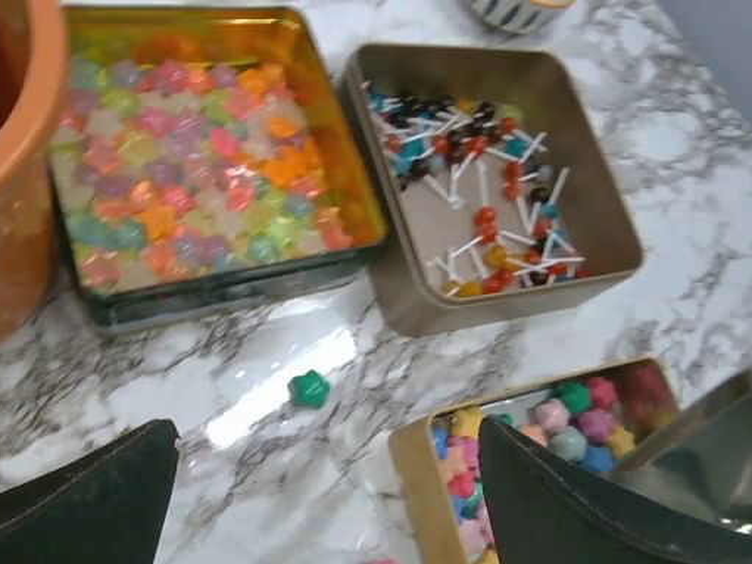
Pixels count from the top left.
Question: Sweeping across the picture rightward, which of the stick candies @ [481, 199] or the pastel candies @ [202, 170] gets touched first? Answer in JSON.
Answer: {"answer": "the pastel candies"}

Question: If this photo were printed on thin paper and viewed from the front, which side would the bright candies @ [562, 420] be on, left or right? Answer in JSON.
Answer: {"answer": "right"}

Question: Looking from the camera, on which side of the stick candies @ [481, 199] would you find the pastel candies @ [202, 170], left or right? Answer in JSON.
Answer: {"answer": "left"}

